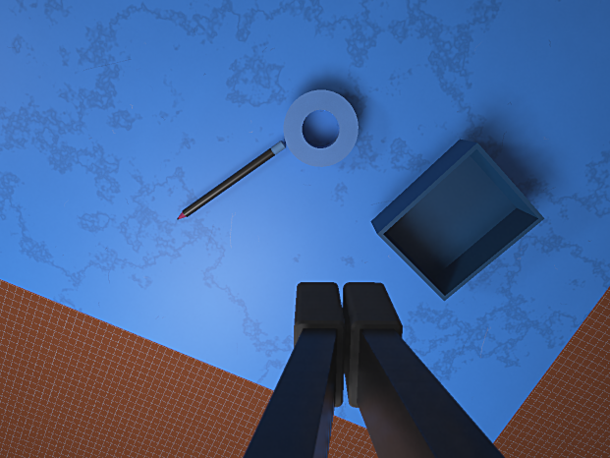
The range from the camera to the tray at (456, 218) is 37.5 centimeters.
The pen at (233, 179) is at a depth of 36.6 centimeters.
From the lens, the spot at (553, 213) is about 37.5 centimeters away.
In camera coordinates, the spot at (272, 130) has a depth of 36.0 centimeters.
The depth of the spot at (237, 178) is 36.6 centimeters.
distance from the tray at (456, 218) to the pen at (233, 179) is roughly 21.0 centimeters
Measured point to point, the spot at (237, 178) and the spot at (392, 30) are 18.3 centimeters apart.
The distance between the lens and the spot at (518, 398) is 43.3 centimeters.
